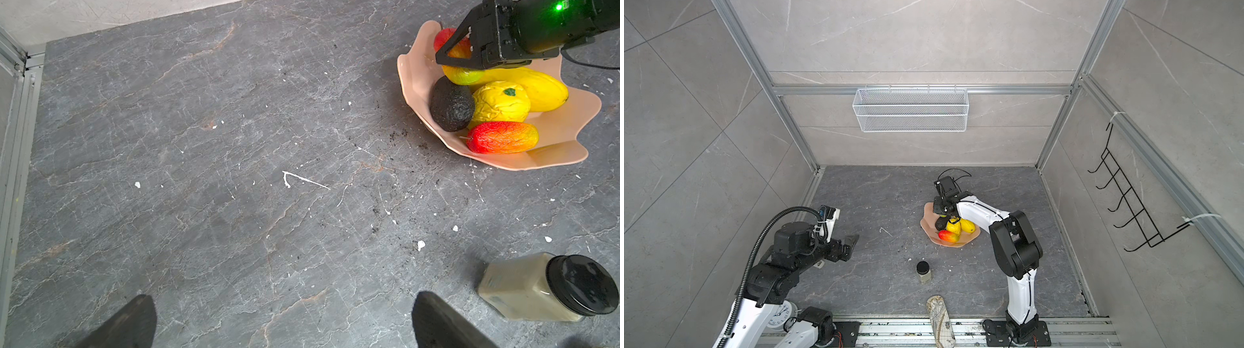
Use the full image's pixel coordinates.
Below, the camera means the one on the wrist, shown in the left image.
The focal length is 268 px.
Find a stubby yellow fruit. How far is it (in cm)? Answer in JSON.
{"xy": [500, 103], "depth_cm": 34.9}
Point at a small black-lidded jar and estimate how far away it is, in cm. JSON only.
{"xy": [548, 288], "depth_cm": 22.4}
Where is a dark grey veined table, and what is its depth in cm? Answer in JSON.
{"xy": [234, 130], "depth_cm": 40.4}
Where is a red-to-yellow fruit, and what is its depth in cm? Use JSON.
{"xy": [502, 137], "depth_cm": 34.3}
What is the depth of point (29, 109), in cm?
43.5
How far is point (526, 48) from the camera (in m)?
0.281
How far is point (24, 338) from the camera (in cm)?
29.4
